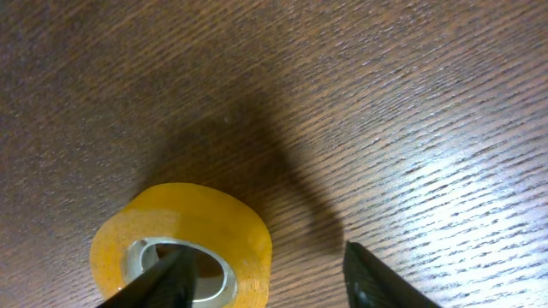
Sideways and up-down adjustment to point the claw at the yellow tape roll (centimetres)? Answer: left 2.5 cm and up 2.1 cm
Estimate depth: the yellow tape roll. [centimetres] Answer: about 8.2 cm
